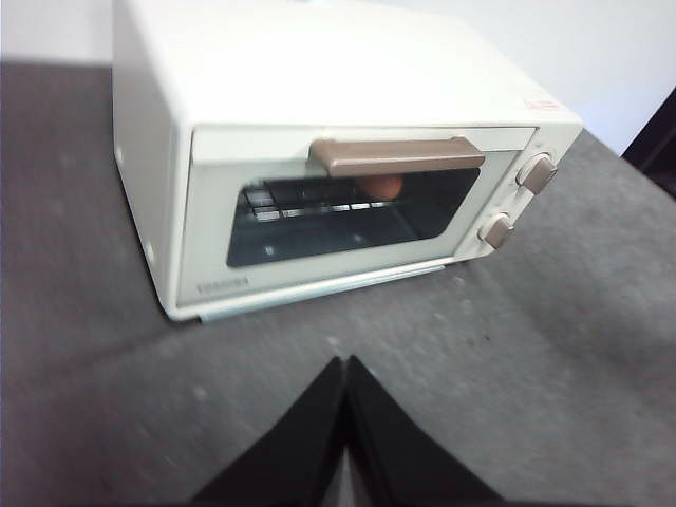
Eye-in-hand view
wrist camera: gripper needs up or down to point at the handle at (x=364, y=157)?

up

What's the forward offset of the handle at (x=364, y=157) from the fingertips along the tool axis? (Unit: metres) Digits only.

0.200

Say whether the handle at (x=364, y=157) is left of the gripper. Write 1 for yes and 0 for no.

0

